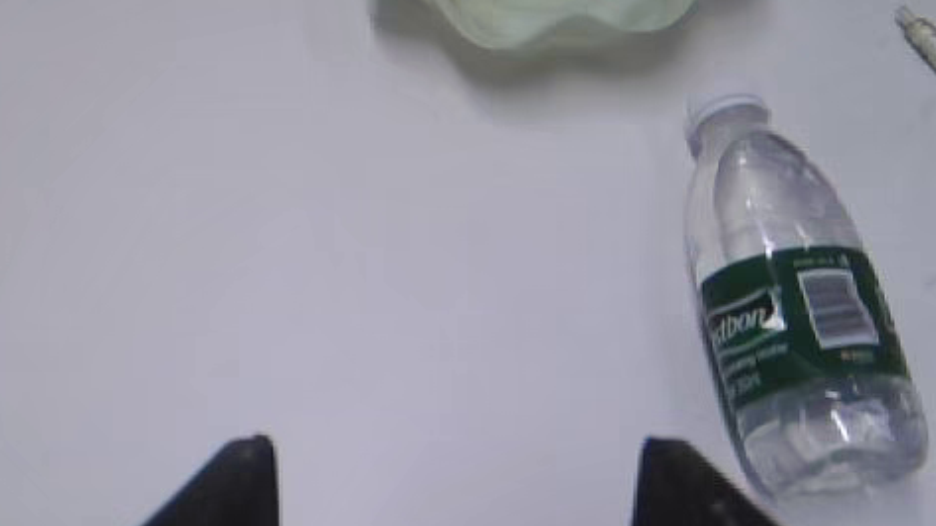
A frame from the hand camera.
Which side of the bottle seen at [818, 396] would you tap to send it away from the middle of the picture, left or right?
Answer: left
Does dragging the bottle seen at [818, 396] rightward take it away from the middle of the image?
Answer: yes
